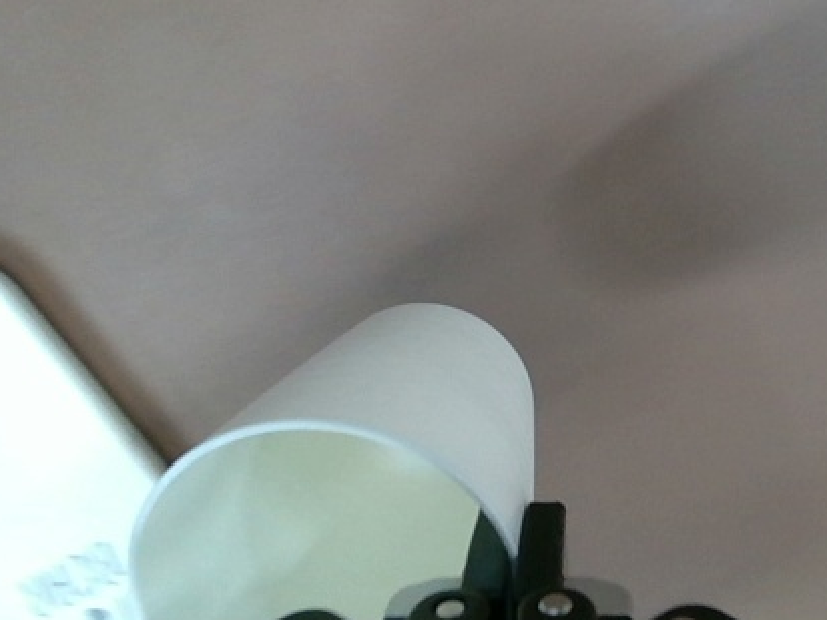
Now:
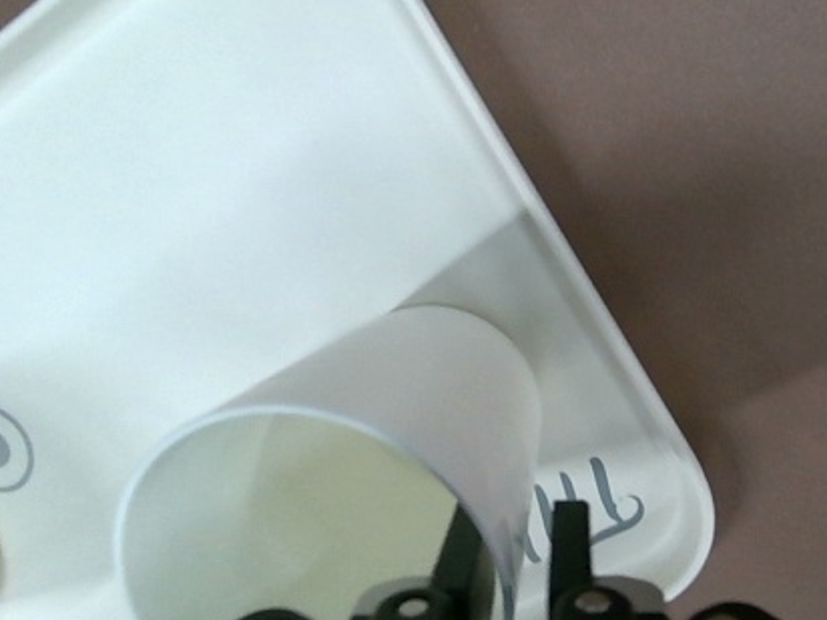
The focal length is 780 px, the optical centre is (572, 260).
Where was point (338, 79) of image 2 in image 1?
out of view
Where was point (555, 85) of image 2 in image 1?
[128, 362]
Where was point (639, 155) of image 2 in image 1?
[181, 401]
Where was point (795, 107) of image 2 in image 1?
[261, 382]
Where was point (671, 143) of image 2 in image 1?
[198, 396]
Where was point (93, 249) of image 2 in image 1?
out of view
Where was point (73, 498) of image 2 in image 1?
out of view
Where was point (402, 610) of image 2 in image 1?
on the gripper
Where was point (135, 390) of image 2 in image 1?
out of view
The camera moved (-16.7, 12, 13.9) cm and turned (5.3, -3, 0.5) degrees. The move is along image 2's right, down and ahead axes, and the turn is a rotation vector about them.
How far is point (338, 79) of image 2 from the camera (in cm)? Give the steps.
Same point in image 1: out of view, so can't triangulate
Depth by eye ≈ 19.8 cm
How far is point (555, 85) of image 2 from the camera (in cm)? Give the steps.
Same point in image 1: (128, 362)
Lens distortion: small
Corrected for the turn = (128, 362) rotated by (-5.3, 3, -0.5) degrees = (175, 436)
Disparity in x = 175 - 555 = -380 px
Pixels from centre = 175 - 572 = -397 px
Depth = (focal length * move right - pixels from centre * move ahead) / disparity = (780 * (-16.7) - (-397) * 13.9) / (-380) = (-13026 - (-5518.3)) / (-380) = -7507.7 / (-380) = 19.8 cm
